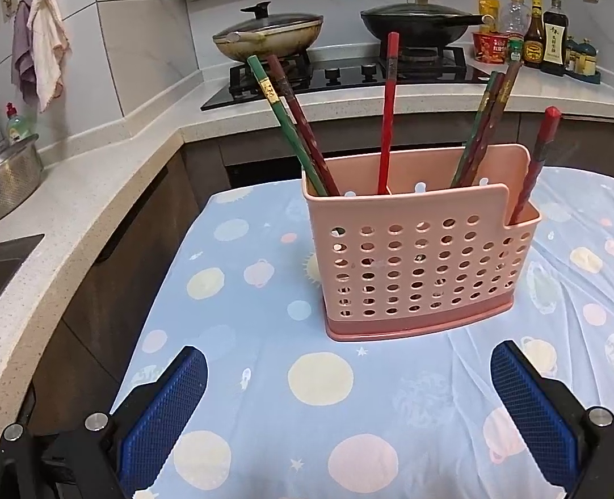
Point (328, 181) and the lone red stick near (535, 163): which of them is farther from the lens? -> point (328, 181)
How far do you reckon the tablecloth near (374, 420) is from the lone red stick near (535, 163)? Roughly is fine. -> 209mm
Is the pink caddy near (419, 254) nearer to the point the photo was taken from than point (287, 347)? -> yes
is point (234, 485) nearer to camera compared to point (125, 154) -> yes
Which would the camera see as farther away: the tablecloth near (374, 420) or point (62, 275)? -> point (62, 275)
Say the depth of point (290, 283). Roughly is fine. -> 365mm
